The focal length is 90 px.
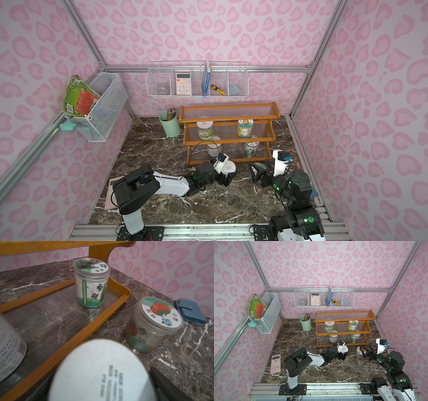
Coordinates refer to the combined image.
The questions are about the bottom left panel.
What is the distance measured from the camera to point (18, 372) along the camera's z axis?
140 mm

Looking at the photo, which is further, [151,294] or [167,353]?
[151,294]

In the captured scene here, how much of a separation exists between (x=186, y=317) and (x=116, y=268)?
454 millimetres

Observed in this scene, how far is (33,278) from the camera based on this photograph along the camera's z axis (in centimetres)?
30.6

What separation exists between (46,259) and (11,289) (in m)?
0.239

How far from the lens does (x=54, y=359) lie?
0.149m

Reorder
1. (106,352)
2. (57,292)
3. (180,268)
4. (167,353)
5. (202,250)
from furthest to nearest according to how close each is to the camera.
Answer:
(180,268)
(202,250)
(57,292)
(167,353)
(106,352)

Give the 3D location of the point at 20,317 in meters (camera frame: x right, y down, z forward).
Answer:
(-0.199, -0.007, 0.199)

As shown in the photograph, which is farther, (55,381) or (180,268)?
(180,268)

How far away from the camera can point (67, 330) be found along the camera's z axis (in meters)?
0.205

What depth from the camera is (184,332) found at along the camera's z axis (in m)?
0.278

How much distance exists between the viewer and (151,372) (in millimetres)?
93

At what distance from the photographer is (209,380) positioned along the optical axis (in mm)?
200

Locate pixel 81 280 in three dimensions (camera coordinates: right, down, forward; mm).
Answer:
(-56, -82, 190)

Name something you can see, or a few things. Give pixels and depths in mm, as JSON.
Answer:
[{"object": "blue wallet", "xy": [190, 313], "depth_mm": 319}]

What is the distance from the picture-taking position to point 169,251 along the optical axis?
400 mm

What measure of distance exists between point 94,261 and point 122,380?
0.761 feet

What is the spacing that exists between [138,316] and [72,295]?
0.696 ft
